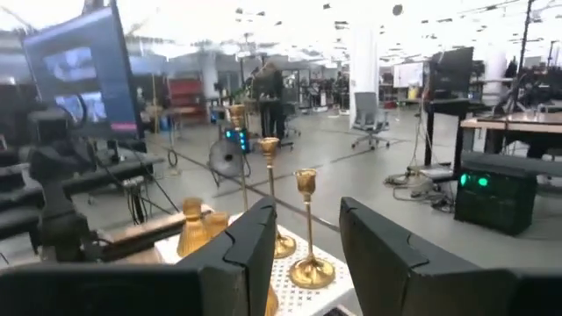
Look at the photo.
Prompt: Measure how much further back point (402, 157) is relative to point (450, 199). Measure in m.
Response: 1.55

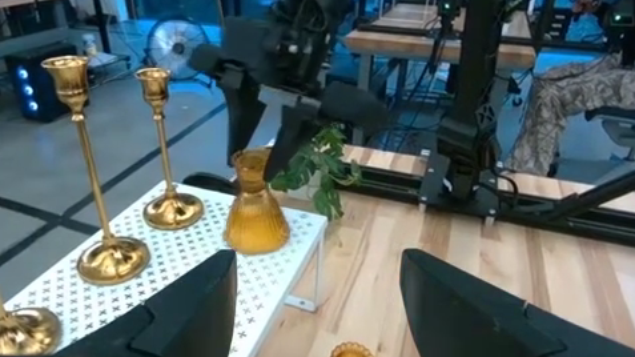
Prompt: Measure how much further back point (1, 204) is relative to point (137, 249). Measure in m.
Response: 1.80

